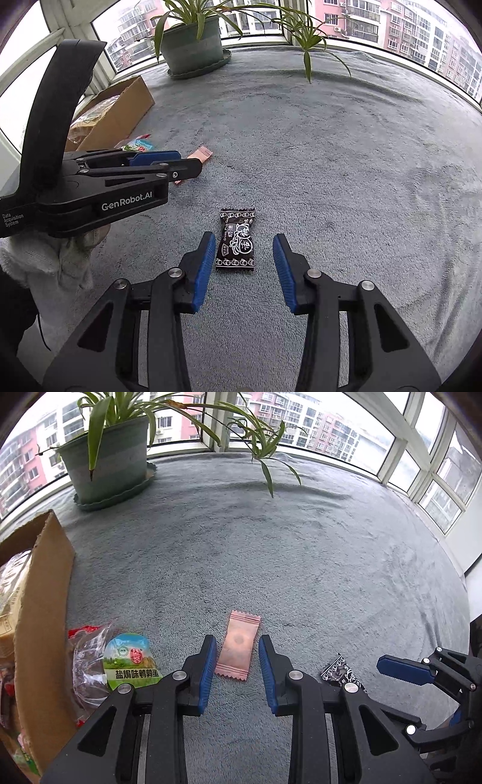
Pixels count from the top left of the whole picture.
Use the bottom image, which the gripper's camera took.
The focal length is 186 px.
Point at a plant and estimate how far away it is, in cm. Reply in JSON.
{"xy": [105, 461], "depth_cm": 13.8}
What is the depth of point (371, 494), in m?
0.412
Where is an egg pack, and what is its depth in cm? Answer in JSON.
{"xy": [131, 660], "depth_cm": 9.2}
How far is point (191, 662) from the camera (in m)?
0.088
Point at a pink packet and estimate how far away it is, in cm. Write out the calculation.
Pixel: (238, 648)
Opposite edges: (224, 642), (252, 649)
Size in the image = √((252 - 224)² + (649 - 642)²) = 29 px
Actual size ≈ 2.1 cm
Depth = focal length · actual size / size in the image = 186 · 2.1 / 29 = 13.5 cm
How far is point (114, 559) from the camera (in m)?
0.149
